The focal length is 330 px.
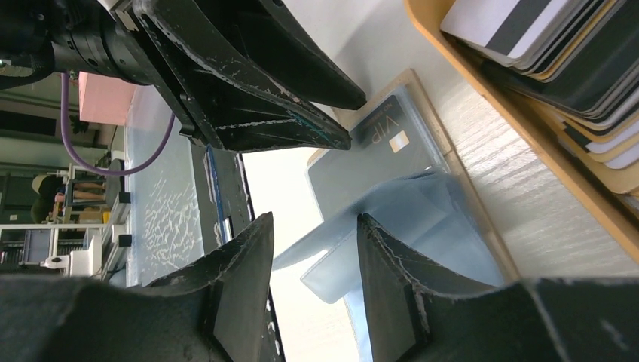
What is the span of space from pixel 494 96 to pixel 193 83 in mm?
135

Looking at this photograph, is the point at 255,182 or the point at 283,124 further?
the point at 255,182

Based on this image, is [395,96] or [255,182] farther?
[255,182]

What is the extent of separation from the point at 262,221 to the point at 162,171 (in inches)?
20.01

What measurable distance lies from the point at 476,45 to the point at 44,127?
5230 mm

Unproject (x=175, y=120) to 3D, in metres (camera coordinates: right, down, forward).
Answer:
(-0.235, -0.102, 0.534)

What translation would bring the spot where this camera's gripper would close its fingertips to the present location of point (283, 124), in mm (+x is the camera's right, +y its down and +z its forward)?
(-18, -50, 42)

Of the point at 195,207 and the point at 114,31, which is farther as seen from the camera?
the point at 195,207

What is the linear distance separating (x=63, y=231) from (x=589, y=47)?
4376 mm

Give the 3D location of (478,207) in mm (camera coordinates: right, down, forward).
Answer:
(75, 12, 151)

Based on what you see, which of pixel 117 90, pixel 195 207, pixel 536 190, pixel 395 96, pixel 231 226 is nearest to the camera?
pixel 536 190

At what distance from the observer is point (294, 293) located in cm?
25.6

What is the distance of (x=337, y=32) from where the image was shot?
0.24m

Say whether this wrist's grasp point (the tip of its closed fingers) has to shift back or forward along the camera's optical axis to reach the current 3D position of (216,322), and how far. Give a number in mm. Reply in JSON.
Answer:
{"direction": "back", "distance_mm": 86}

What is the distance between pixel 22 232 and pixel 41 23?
14.128 ft

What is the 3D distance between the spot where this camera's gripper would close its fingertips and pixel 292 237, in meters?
0.12

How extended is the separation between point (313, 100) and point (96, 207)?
163.38 inches

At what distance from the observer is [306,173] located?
253 millimetres

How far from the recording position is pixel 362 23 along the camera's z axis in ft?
0.72

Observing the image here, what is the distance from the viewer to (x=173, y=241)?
48.9 cm

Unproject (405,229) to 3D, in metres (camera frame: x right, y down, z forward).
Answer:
(0.043, 0.023, 0.160)

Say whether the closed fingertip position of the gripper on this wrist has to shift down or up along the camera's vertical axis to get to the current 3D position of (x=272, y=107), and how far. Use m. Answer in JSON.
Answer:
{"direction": "up", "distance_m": 0.058}

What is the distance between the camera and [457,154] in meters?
0.16

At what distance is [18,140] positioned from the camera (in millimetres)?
3810

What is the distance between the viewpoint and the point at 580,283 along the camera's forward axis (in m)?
0.03

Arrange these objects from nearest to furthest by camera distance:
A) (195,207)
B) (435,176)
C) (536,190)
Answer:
(536,190) < (435,176) < (195,207)

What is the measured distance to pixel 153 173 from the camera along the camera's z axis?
2.031ft
